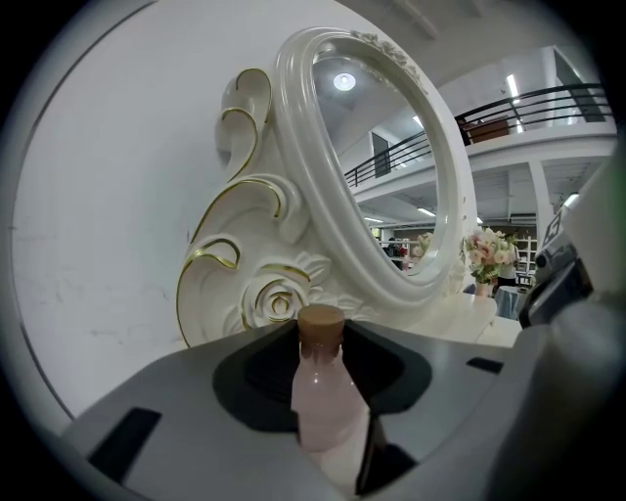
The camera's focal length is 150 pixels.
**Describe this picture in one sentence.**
A wrist or gripper camera looks past grey and black gripper parts at a pinkish bottle with a brown top, with an ornate white-framed mirror and a bunch of flowers behind it.

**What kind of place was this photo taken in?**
Indoors, in a large room with an upper level

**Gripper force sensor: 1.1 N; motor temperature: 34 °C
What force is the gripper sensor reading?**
1.1 N

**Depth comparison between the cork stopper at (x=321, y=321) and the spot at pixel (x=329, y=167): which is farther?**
spot at pixel (x=329, y=167)

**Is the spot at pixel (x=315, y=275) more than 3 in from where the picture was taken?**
yes

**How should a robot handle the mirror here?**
Gently, without knocking or scratching the glass

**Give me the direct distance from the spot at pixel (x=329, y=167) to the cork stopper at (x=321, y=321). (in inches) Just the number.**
5.0

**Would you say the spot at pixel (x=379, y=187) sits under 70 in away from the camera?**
no

